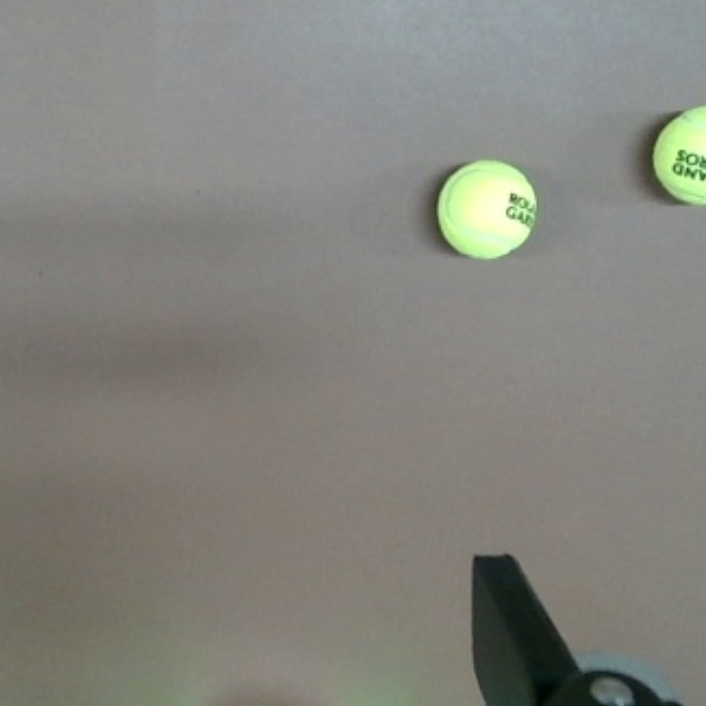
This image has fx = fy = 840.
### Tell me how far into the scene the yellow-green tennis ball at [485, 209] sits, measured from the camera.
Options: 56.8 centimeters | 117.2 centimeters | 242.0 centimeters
56.8 centimeters

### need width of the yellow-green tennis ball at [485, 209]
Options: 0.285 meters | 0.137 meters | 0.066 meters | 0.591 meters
0.066 meters

